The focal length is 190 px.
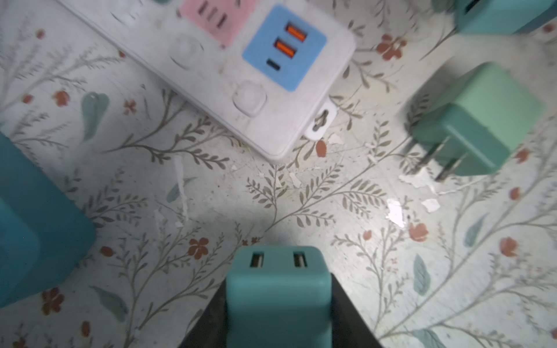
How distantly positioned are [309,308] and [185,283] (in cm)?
9.6

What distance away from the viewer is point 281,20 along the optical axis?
0.340 ft

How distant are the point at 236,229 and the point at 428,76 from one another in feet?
0.52

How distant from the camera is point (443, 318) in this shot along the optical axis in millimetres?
124

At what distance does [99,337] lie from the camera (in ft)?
0.42

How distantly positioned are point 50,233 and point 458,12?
0.28 meters

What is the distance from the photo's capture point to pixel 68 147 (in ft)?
0.44

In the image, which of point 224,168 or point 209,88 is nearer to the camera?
point 209,88

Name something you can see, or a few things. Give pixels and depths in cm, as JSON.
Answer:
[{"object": "teal charger", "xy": [277, 268], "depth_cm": 7.6}, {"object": "green charger", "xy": [476, 121], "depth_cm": 10.2}]

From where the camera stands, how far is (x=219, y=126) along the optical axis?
13.3 cm

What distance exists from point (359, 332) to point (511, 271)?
13.7cm

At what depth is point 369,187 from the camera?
0.13 metres

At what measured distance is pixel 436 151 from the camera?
4.51 inches

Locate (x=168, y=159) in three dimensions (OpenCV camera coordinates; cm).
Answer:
(-7.5, -0.9, 13.3)

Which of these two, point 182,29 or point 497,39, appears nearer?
point 182,29

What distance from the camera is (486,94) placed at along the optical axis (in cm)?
10.3

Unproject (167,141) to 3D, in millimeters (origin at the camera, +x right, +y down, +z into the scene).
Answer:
(-76, -21, 134)
